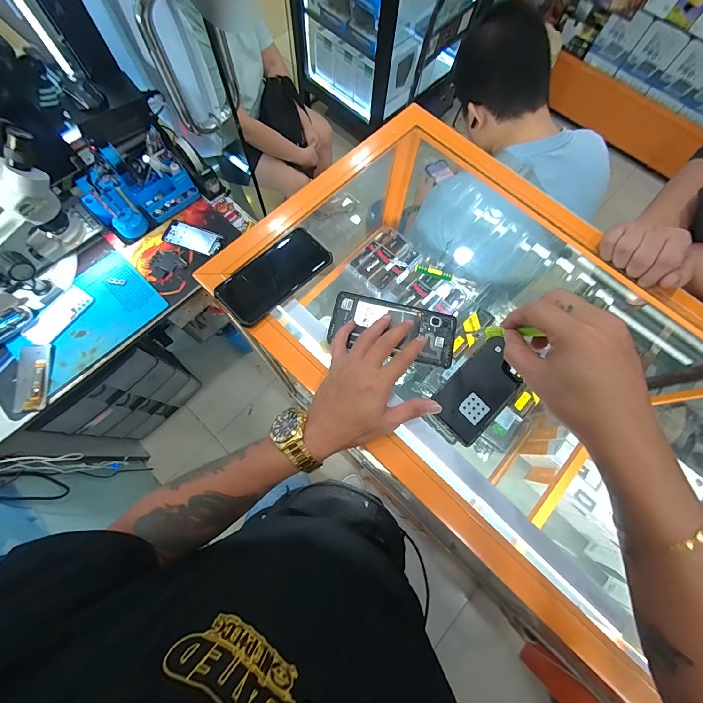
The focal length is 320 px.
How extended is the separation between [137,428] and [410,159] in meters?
1.353

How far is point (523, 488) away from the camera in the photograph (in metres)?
1.024

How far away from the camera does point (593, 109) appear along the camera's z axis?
6.049 ft

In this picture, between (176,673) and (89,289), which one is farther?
(89,289)

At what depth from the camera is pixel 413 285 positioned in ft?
2.338

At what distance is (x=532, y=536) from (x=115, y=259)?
3.504ft

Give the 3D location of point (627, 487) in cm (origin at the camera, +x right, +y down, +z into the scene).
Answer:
(19.5, 9.6, 22.8)

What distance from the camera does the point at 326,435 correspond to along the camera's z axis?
331 millimetres

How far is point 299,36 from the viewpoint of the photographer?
166.7 cm

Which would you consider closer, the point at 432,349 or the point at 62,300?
the point at 432,349

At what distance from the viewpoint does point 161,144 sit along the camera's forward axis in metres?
0.838

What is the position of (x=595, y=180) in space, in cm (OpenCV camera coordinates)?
(52.1, -36.6, 68.9)

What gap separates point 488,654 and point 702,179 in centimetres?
154.6

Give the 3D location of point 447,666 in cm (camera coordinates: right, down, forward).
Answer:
(35.4, 116.4, 119.1)

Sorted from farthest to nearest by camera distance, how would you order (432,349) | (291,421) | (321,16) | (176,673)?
1. (321,16)
2. (432,349)
3. (291,421)
4. (176,673)

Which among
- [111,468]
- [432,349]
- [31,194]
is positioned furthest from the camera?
[111,468]

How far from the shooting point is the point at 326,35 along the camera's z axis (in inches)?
63.24

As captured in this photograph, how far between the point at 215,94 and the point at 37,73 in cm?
106.0

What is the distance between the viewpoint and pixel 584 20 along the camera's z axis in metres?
1.632

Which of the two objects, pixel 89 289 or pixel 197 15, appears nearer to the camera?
pixel 197 15

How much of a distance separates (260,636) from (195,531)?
13.4cm

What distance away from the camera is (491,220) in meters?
0.778

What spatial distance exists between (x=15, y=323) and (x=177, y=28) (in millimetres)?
745
